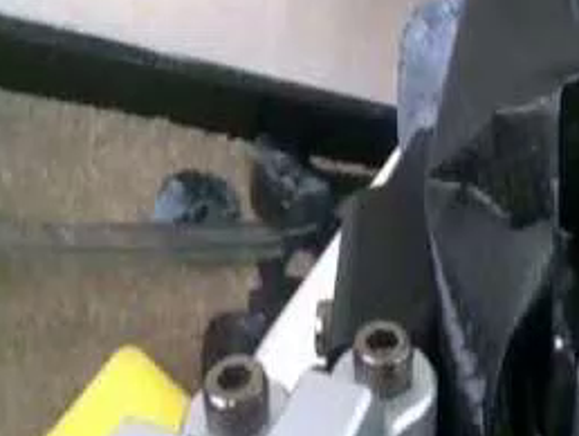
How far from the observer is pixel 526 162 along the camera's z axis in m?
0.096

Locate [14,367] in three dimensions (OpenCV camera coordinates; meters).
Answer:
(-0.159, 0.066, 0.463)

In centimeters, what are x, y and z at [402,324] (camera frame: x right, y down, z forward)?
(1.6, 1.1, 9.7)

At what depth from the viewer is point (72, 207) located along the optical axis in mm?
514

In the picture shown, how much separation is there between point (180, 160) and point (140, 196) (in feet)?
0.119

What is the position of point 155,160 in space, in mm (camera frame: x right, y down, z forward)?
(-92, -31, 542)

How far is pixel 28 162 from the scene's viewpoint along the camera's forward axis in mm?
520

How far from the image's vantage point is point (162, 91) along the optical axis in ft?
1.755

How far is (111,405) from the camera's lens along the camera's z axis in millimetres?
434

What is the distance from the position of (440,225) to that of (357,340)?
0.021 meters

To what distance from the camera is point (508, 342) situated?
91 millimetres

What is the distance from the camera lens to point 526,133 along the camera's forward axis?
9.5 cm

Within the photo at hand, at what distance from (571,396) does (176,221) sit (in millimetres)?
444

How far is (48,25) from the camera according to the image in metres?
0.508

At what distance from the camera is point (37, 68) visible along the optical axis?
0.522 metres

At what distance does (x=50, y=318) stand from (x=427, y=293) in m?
0.415

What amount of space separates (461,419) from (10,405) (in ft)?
1.333

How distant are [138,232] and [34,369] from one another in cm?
8.5
